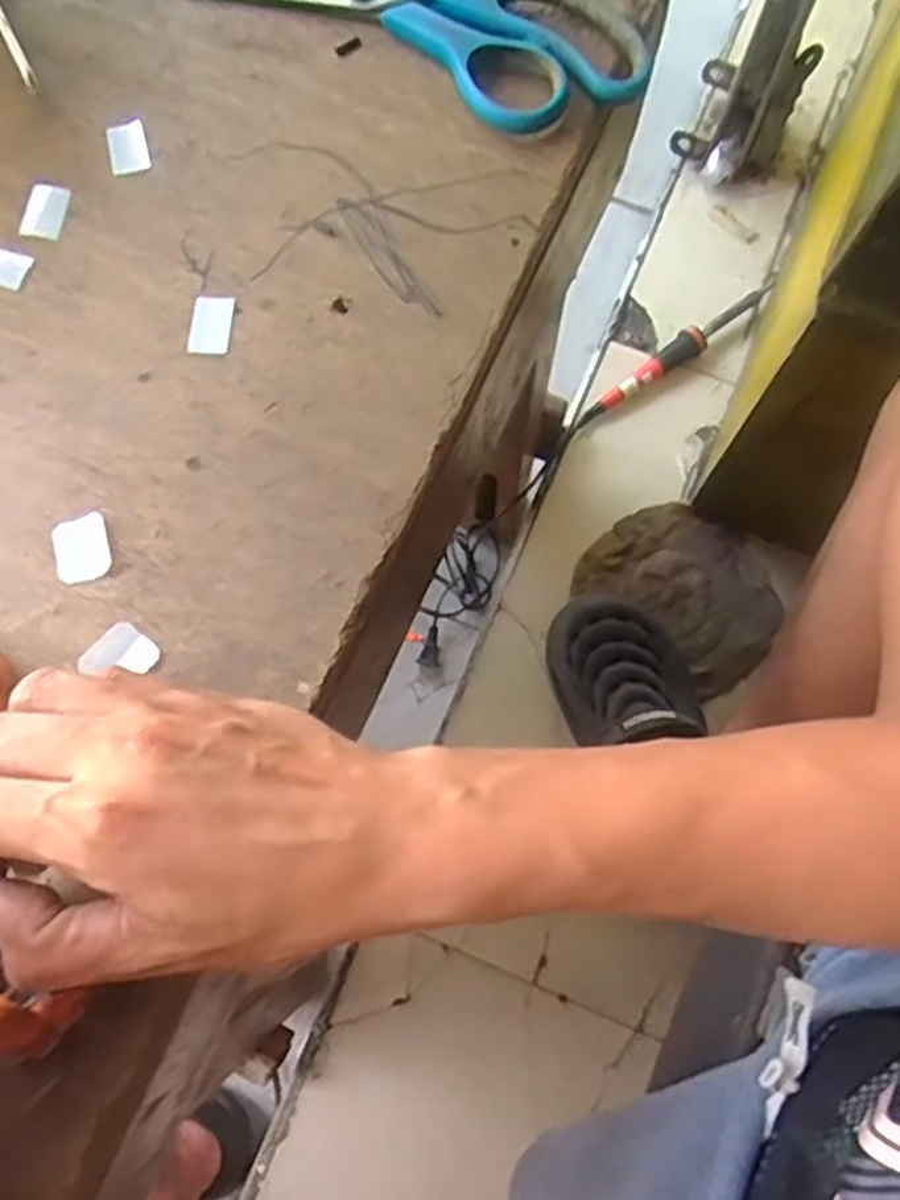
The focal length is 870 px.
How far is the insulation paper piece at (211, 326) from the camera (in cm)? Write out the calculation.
Edge pixels: (211, 296), (211, 356)
True size across the line of sight ≈ 2.4 cm
Size in the image = 356 - 296 = 60 px
Distance from the camera = focal length * true size / size in the image = 870 * 2.4 / 60 = 34.8 cm
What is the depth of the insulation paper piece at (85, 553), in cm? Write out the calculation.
Edge pixels: (75, 518), (89, 583)
True size across the line of sight ≈ 2.5 cm
Size in the image = sqrt((89 - 75)^2 + (583 - 518)^2) = 66 px
Distance from the camera = focal length * true size / size in the image = 870 * 2.5 / 66 = 33.0 cm
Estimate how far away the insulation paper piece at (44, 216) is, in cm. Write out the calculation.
Edge pixels: (53, 185), (37, 239)
True size across the line of sight ≈ 2.3 cm
Size in the image = sqrt((53 - 37)^2 + (239 - 185)^2) = 56 px
Distance from the camera = focal length * true size / size in the image = 870 * 2.3 / 56 = 35.7 cm
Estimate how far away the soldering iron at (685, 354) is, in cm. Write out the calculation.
Edge pixels: (576, 429), (772, 283)
True size across the line of sight ≈ 24.1 cm
Size in the image = sqrt((772 - 576)^2 + (429 - 283)^2) = 244 px
Distance from the camera = focal length * true size / size in the image = 870 * 24.1 / 244 = 85.9 cm
